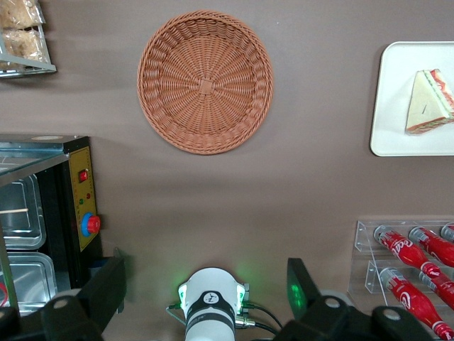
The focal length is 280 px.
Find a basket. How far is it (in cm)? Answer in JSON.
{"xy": [206, 72], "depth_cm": 62.1}
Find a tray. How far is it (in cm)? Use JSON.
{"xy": [404, 58], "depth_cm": 63.6}
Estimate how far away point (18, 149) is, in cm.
55.1
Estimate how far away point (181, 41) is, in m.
0.60
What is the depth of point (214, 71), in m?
0.62
